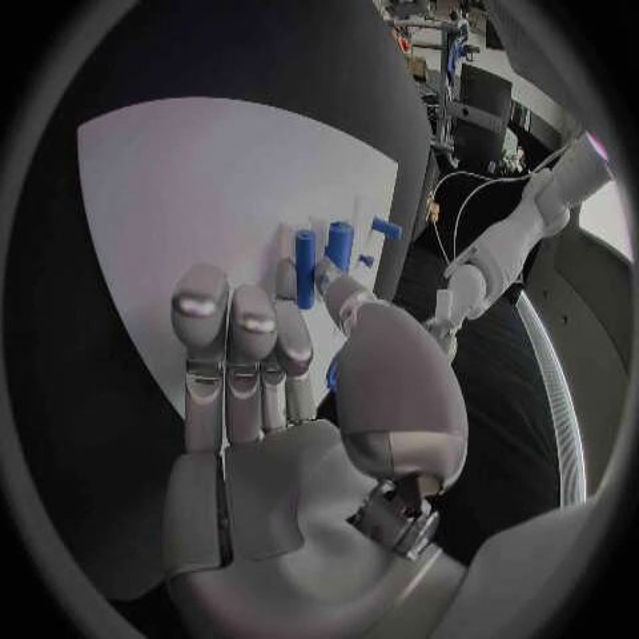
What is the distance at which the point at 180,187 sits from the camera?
0.064 m

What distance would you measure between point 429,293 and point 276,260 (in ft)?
5.905

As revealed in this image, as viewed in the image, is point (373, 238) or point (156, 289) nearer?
point (156, 289)

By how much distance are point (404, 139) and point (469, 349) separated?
1398 millimetres

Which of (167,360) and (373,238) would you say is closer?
(167,360)

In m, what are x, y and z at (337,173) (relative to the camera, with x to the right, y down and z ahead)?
(0.022, -0.112, 0.150)

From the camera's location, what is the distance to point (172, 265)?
76 mm

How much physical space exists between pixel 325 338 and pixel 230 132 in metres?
0.229

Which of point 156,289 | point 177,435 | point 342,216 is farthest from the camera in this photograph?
point 342,216

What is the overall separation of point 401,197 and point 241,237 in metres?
0.385

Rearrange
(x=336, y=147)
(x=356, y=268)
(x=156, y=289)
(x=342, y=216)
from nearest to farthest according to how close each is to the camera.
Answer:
(x=156, y=289) → (x=336, y=147) → (x=342, y=216) → (x=356, y=268)

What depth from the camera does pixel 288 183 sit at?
115 mm

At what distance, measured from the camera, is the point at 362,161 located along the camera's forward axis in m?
0.173

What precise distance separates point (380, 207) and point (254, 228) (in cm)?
22.3

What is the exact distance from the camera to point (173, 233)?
7.1cm

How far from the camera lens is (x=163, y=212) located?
0.204 feet

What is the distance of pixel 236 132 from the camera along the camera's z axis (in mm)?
73

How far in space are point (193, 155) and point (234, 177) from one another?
27 millimetres

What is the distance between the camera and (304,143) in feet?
0.359

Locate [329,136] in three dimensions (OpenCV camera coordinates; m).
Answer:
(0.013, -0.127, 0.124)

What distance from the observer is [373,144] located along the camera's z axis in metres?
0.183

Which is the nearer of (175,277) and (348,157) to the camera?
(175,277)

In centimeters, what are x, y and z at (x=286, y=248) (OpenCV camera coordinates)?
(-2.2, -4.6, 13.9)
